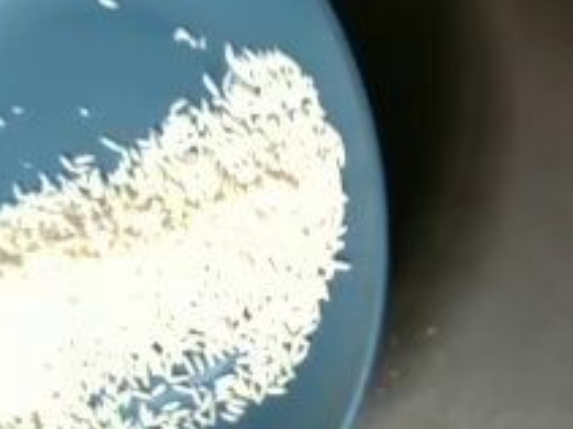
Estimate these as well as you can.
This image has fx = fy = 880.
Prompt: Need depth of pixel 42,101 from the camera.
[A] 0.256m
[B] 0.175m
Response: [A]

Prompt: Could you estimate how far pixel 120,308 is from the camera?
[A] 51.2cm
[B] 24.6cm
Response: [B]

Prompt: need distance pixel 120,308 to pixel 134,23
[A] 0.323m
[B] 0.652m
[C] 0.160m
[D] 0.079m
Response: [D]

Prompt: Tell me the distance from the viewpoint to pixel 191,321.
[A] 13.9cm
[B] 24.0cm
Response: [B]

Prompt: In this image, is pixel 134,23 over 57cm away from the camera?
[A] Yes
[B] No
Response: [B]

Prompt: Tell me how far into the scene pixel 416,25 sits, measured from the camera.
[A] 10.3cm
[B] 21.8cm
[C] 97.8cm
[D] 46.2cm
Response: [B]

